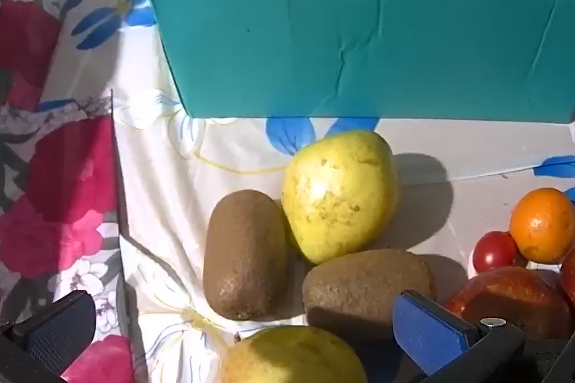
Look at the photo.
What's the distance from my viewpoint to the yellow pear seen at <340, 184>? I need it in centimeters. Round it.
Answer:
22cm
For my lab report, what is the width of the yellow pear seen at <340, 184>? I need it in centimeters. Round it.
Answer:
6cm
